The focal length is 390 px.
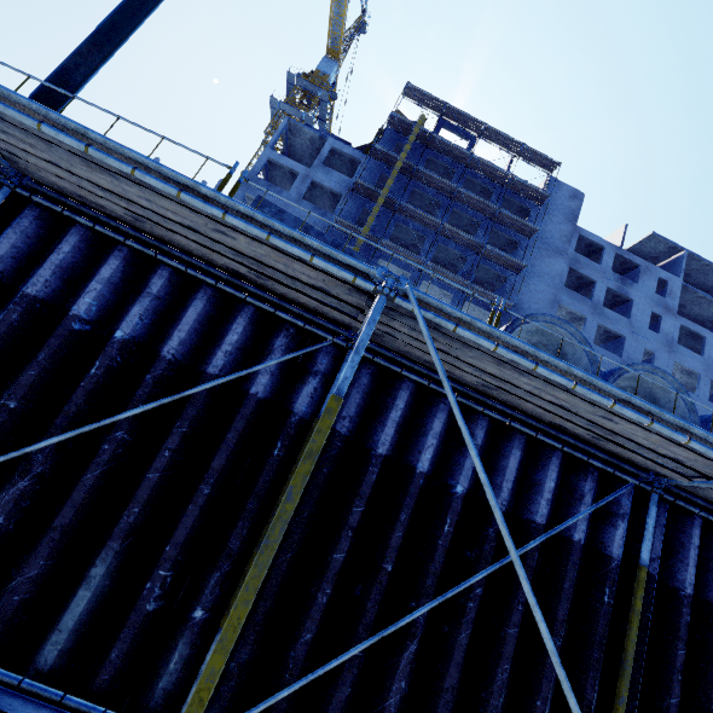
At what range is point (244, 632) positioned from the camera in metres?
3.60

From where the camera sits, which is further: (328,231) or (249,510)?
(328,231)

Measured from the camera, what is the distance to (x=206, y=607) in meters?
3.59

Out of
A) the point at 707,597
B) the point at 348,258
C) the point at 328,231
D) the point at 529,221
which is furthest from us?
the point at 529,221

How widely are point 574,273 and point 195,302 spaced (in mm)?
39727

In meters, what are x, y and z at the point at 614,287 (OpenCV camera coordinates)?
(24.00, -6.45, 35.35)

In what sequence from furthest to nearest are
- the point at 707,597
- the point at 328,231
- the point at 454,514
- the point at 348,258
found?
the point at 328,231
the point at 707,597
the point at 454,514
the point at 348,258

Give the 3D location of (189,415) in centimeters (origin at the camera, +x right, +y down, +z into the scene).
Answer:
(-171, 60, 400)

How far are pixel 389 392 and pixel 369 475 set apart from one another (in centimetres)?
97

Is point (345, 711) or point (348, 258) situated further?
point (345, 711)

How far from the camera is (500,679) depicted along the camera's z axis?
3.83 meters

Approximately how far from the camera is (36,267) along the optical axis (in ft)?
13.9

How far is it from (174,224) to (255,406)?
76.9 inches

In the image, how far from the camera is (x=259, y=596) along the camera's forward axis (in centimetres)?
370

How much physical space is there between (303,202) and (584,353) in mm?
30341

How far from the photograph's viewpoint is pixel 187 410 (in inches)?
158

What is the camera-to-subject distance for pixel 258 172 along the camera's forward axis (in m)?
32.2

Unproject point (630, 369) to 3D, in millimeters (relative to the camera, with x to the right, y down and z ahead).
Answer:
(3872, 180, 5359)

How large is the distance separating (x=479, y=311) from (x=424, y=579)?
32.1 m

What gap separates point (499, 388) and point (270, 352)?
8.24 feet

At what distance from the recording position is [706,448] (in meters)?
3.03

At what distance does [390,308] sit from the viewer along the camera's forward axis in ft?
11.3
